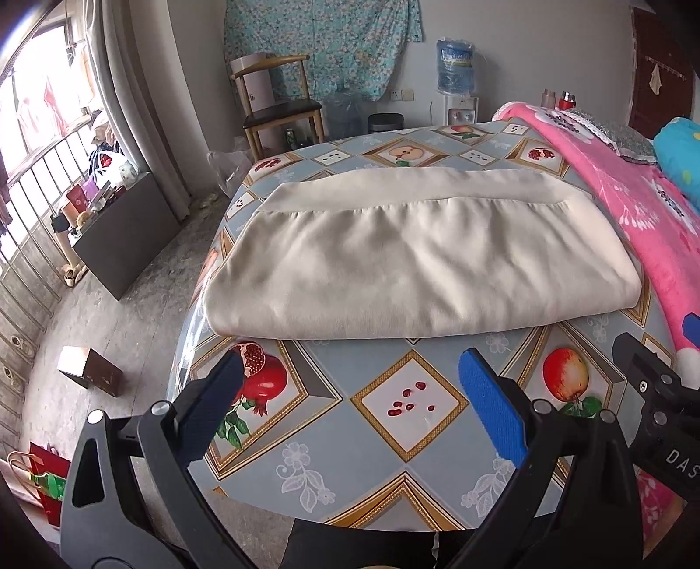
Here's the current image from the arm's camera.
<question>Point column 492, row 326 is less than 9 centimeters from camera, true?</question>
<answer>No.</answer>
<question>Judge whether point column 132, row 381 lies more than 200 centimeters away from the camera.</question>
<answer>No.</answer>
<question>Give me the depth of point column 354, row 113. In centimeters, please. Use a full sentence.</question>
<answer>Point column 354, row 113 is at a depth of 156.4 centimeters.</answer>
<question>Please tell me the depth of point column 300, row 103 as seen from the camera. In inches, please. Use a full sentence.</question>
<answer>The distance from the camera to point column 300, row 103 is 48.8 inches.</answer>
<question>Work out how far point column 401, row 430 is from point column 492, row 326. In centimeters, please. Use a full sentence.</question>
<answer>A straight line from point column 401, row 430 to point column 492, row 326 would be 11.2 centimeters long.</answer>
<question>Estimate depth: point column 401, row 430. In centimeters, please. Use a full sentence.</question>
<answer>The camera sees point column 401, row 430 at a depth of 17.8 centimeters.</answer>
